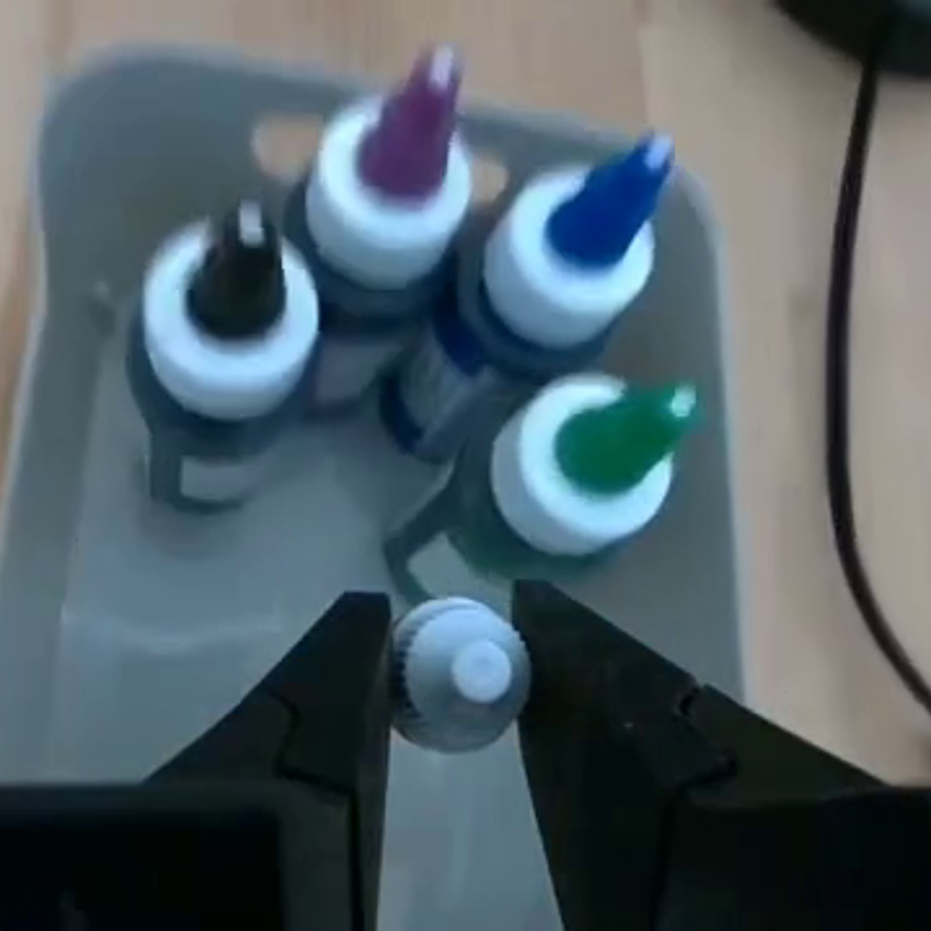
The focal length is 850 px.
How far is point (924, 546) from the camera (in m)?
0.265
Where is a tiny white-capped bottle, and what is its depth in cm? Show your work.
Position in the image: (459, 647)
Edges: (460, 598), (460, 751)
Apparent span = 751 − 598 = 153 px
Physical span ≈ 1.8 cm
Distance from the camera = focal length × physical span ÷ apparent span = 850 × 1.8 ÷ 153 = 10.0 cm
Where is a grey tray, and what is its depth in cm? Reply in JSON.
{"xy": [148, 598], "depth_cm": 20.9}
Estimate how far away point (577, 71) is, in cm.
28.2
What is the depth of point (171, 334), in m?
0.128
